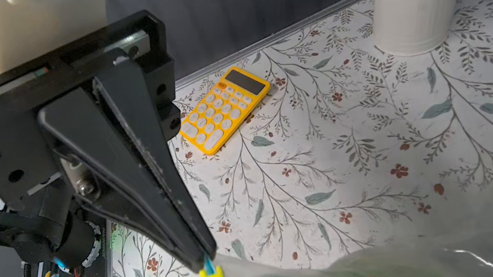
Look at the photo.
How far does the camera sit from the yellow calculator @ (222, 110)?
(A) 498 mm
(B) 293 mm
(A) 498 mm
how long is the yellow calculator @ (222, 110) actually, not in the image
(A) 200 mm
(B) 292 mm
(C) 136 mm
(C) 136 mm
